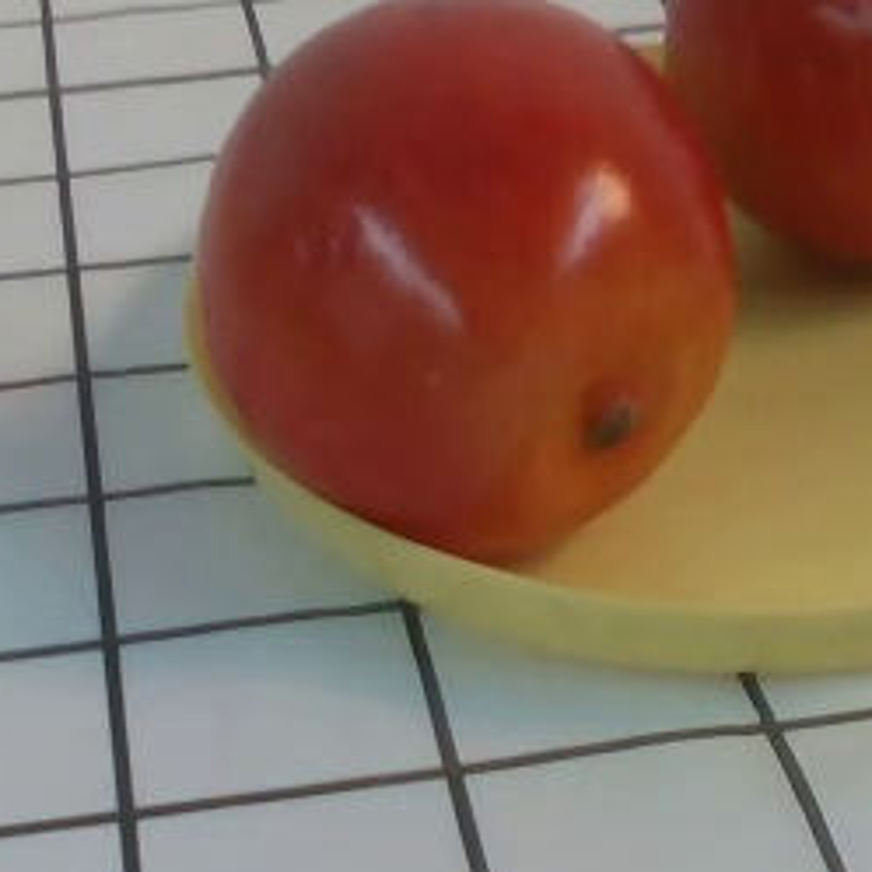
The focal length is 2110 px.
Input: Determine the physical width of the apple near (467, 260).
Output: 76 mm
